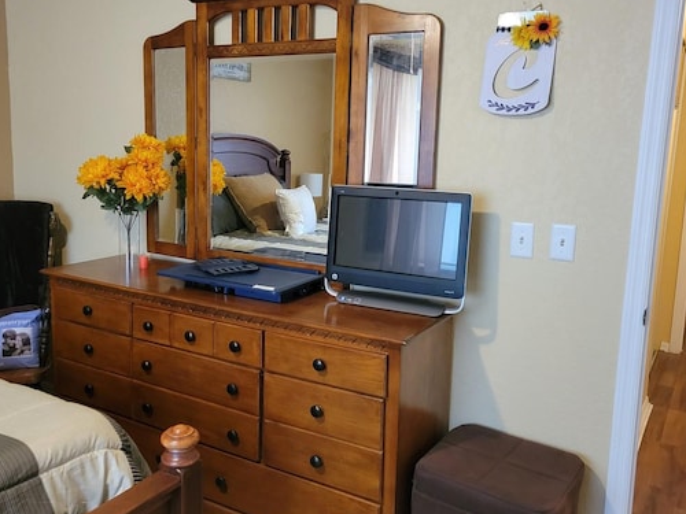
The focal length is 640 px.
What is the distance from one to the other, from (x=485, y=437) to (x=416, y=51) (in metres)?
1.32

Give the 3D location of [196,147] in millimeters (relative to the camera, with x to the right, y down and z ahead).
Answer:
(-621, -466, 2659)

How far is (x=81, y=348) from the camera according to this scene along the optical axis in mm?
2564

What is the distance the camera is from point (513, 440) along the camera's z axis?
215 cm

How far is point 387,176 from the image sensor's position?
2.29 m

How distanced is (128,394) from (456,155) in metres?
1.53

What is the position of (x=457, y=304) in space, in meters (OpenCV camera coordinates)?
(0.39, 0.16, 2.20)

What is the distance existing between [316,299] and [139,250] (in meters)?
1.12

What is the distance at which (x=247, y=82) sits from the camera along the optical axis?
8.30 feet

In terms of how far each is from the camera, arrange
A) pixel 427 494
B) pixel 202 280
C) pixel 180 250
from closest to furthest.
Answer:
1. pixel 427 494
2. pixel 202 280
3. pixel 180 250

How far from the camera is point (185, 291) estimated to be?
232cm

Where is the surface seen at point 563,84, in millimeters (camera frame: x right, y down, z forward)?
(686, -541, 2006)

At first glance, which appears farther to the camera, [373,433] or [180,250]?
[180,250]

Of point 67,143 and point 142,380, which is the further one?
point 67,143

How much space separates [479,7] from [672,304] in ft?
10.7

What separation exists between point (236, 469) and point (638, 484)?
69.2 inches

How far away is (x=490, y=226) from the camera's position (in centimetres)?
216

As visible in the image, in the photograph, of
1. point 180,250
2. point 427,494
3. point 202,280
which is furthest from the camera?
point 180,250

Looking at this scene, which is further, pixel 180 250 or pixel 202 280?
pixel 180 250

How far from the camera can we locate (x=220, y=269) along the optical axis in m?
2.38

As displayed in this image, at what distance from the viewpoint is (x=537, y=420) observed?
2178 mm

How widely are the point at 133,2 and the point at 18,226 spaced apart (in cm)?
123

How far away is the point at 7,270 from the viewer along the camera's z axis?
3.02 metres
